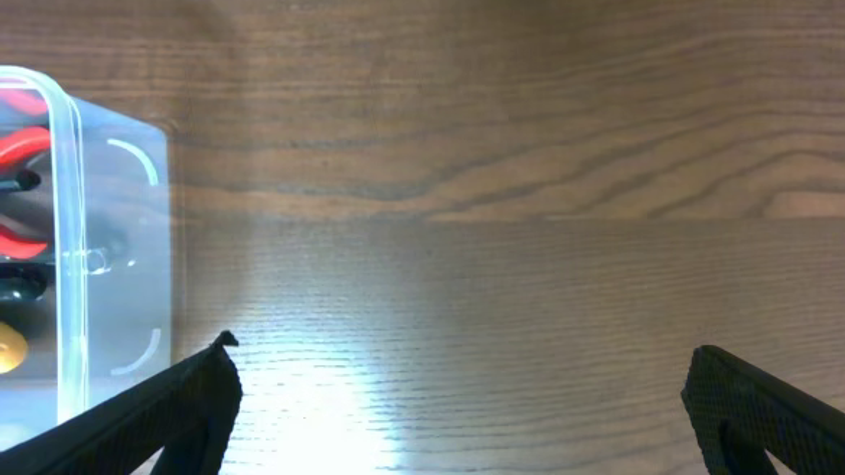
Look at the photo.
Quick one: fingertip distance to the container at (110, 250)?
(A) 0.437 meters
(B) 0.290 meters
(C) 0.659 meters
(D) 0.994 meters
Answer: B
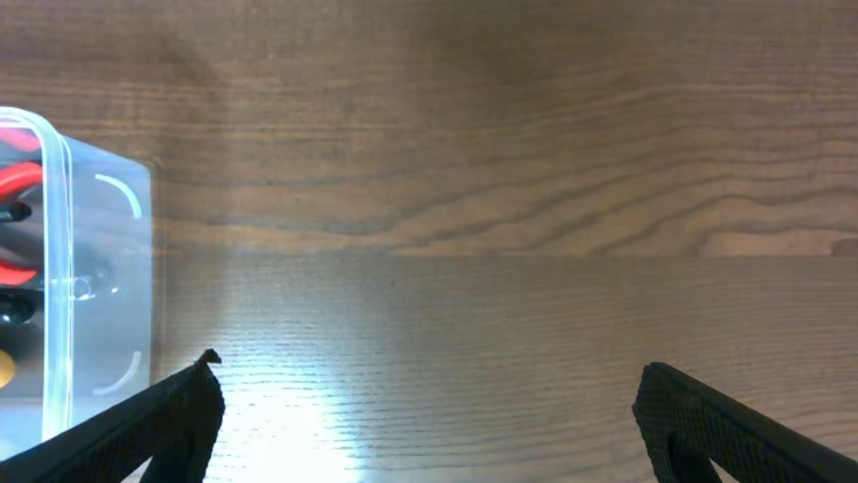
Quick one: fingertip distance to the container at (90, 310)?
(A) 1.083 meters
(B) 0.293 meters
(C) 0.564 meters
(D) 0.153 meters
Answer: B
